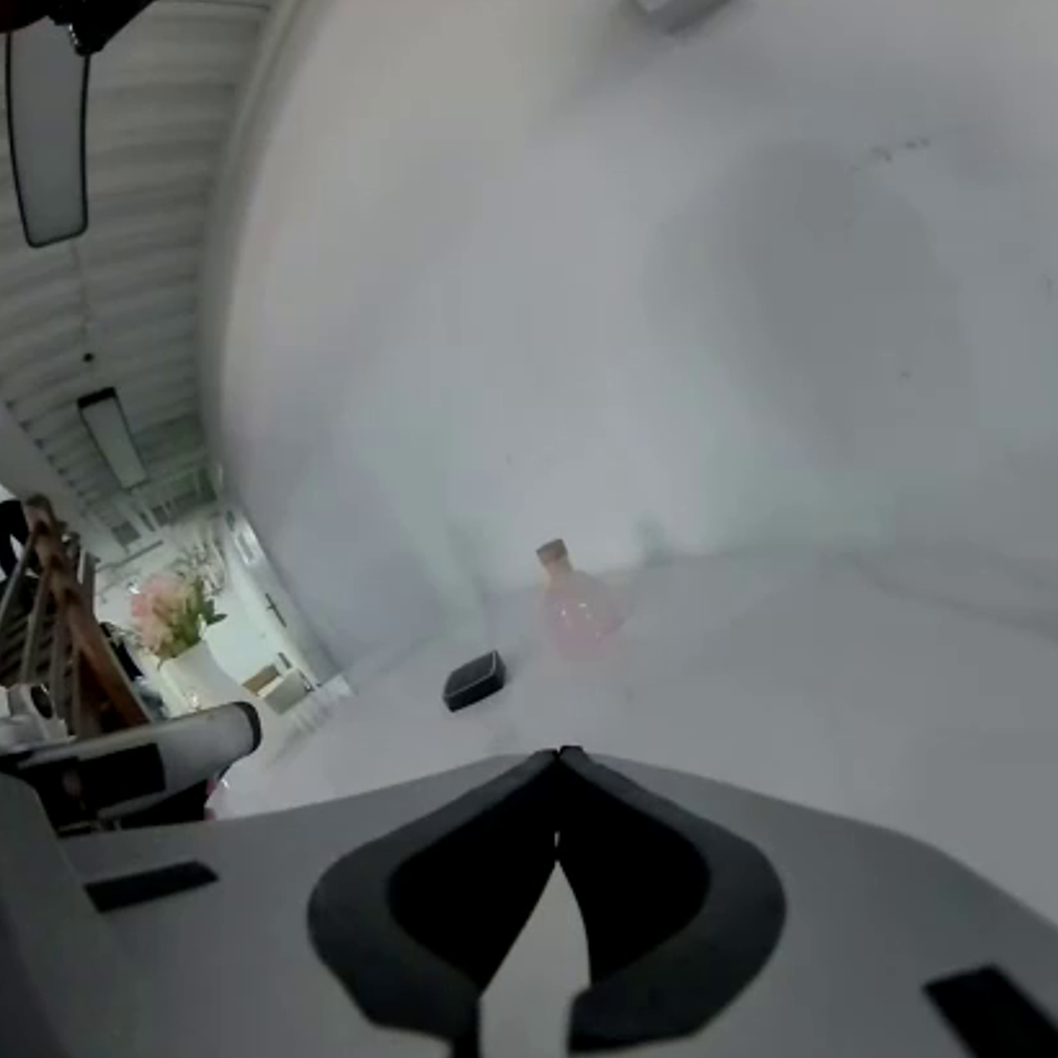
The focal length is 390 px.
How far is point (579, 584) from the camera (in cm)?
38.3
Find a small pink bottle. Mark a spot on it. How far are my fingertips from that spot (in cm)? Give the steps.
Where the fingertips would meet: pixel (541, 740), depth ≈ 10.7 cm
Small pink bottle: pixel (579, 610), depth ≈ 37.7 cm
Forward = object depth − fingertip depth = 37.7 − 10.7 = 27.0 cm
Right of the fingertips ≈ 2.0 cm
Down from the fingertips ≈ -0.1 cm
Straight-line distance = √(forward² + right² + down²) = √(27.0² + 2.0² + (-0.1)²) = 27.1 cm
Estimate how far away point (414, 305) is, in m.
0.542
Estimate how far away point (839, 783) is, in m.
0.141
